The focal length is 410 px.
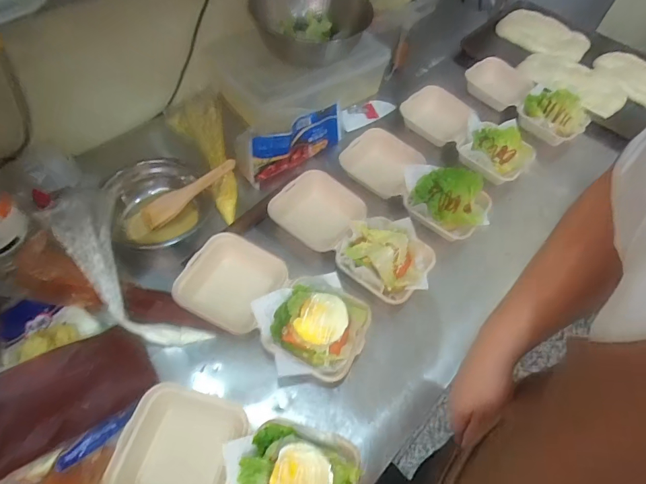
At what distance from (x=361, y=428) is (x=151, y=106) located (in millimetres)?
871

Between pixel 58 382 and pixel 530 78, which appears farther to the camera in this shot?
pixel 530 78

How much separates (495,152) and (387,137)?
0.792 feet

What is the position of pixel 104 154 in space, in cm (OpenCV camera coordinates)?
(-49.4, -19.7, 92.5)

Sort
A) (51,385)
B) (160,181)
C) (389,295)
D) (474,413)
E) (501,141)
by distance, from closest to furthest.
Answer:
(474,413), (51,385), (389,295), (160,181), (501,141)

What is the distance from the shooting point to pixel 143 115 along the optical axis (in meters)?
1.02

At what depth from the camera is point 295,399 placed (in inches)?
24.22

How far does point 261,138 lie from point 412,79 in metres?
0.57

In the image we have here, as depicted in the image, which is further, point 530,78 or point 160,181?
point 530,78

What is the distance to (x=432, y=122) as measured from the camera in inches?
38.77

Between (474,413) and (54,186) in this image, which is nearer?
(474,413)

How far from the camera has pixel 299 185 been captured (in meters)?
0.80

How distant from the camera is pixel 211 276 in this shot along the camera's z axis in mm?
695

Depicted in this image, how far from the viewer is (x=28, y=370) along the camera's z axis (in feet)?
1.77

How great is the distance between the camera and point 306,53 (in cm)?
86.0

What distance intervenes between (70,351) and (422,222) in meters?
0.62

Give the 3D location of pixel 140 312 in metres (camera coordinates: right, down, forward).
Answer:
(-0.282, 0.109, 0.631)

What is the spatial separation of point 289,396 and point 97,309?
333mm

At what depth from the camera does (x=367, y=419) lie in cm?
60.8

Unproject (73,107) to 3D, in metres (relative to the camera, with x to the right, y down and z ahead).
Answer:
(-0.562, -0.303, 0.922)

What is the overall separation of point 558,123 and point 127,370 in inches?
41.17

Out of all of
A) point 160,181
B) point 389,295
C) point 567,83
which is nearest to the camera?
point 389,295

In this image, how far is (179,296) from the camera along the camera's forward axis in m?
0.65
